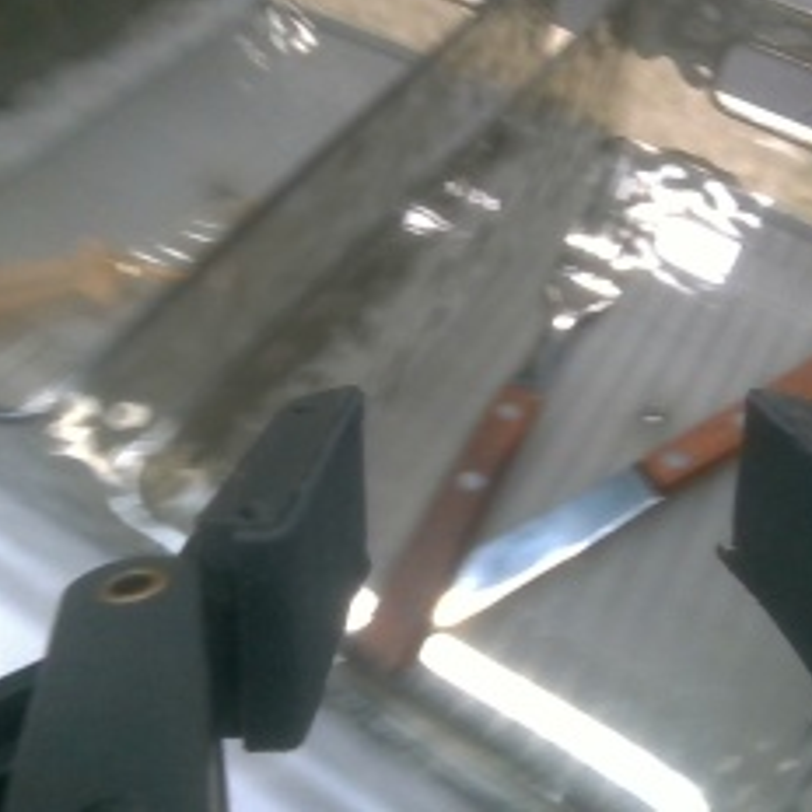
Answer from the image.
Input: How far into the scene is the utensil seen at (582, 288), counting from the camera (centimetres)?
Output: 28.1 centimetres or so.
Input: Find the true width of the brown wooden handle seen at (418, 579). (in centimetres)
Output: 1.6 centimetres wide.
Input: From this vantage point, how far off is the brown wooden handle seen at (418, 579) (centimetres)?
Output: Around 20.8 centimetres.
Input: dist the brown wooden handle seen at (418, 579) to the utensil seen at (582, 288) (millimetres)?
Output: Around 127 millimetres, point to point.
